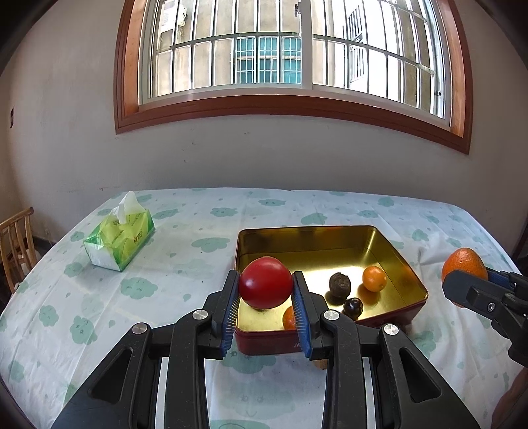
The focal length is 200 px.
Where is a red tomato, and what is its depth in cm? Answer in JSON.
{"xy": [266, 282], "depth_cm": 10.5}
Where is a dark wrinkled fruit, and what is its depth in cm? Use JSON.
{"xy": [340, 282], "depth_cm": 25.0}
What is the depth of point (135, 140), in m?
0.644
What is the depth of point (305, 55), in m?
0.543
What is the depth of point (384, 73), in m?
0.613
